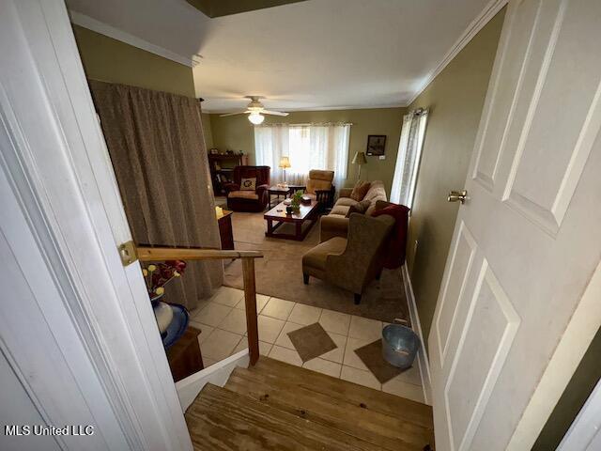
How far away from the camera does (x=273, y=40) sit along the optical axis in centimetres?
169

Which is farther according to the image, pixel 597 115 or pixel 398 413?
pixel 398 413

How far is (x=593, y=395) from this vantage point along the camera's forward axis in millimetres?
385

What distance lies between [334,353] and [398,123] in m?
4.95

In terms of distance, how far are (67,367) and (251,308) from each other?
1.03 meters

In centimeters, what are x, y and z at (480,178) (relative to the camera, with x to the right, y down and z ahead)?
(70, -18, 91)

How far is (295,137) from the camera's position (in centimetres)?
600

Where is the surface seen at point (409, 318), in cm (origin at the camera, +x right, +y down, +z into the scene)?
(105, 89, 223)

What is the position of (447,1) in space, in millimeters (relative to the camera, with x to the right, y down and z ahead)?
(766, -1167, 1211)

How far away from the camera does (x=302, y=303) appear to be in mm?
2443

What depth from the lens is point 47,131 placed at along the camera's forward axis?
373 mm

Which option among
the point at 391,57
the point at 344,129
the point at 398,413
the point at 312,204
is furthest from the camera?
the point at 344,129

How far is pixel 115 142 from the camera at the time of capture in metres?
1.59

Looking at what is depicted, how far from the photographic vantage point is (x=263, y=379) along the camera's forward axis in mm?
1508

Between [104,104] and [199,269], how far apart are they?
5.01 feet

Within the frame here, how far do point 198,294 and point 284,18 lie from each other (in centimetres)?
242

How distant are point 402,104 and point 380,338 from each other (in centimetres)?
465

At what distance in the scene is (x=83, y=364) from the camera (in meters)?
0.49

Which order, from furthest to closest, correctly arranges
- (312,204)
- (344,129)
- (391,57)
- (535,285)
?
(344,129) > (312,204) > (391,57) > (535,285)

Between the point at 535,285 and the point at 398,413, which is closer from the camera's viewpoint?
the point at 535,285

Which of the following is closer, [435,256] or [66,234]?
[66,234]

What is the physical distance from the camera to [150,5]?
48.6 inches

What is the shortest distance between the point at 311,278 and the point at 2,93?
2720 millimetres
